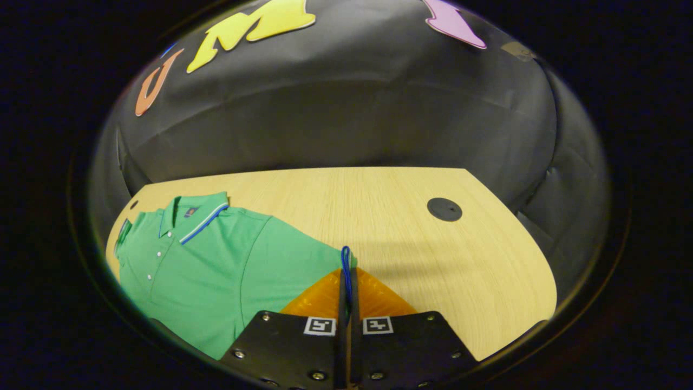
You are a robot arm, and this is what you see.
[INFO] further back: the green polo shirt at pixel [216, 260] or the point at [227, 199]: The point at [227, 199].
[INFO] the wooden table at pixel [379, 216] z distance from camera: 202 millimeters.
[INFO] range the wooden table at pixel [379, 216] to the green polo shirt at pixel [216, 260]: 201 millimeters.
[INFO] distance camera to the point at [418, 306]: 108 millimeters.
[INFO] depth of the point at [259, 89]: 222 millimeters.
